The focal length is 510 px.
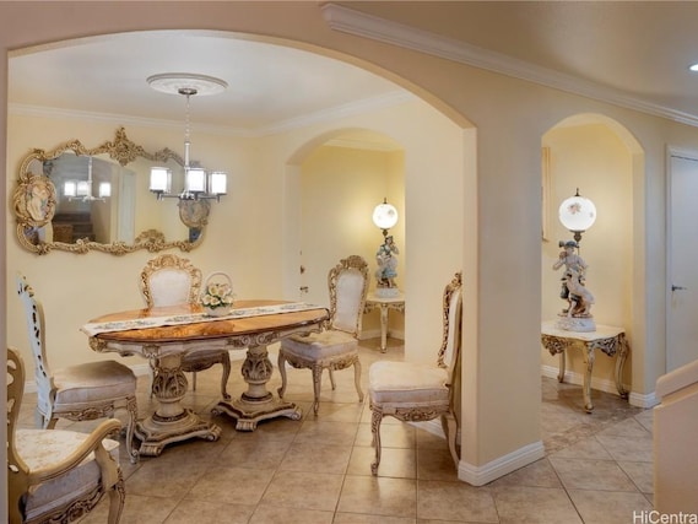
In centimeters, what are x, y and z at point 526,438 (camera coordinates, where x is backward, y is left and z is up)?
(-316, -110, -109)

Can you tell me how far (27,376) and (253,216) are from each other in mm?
2596

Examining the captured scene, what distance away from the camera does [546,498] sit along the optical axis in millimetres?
2706

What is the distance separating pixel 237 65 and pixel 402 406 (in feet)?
7.80

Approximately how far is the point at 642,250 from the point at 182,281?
3.80 m

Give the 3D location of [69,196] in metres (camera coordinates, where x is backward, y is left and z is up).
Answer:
(-4.55, 2.53, 0.59)

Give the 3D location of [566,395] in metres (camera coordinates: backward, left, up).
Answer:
(-4.39, -1.87, -1.15)

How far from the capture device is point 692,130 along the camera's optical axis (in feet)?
14.9

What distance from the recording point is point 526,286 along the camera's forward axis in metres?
3.12

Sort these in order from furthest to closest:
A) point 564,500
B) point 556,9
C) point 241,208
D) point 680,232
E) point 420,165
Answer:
point 241,208
point 680,232
point 420,165
point 564,500
point 556,9

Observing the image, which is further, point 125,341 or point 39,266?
point 39,266

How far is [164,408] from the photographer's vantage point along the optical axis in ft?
11.4

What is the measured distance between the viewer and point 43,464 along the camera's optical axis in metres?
1.85

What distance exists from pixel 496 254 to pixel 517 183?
0.47 metres

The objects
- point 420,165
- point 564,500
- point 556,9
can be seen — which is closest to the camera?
point 556,9

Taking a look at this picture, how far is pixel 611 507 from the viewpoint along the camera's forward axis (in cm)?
263

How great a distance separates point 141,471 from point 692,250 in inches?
187

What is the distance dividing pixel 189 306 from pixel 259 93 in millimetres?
1805

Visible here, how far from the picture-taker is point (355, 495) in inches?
107

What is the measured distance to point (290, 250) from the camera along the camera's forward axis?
5221 mm

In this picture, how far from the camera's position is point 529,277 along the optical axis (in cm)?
313

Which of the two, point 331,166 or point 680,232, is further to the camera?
point 331,166
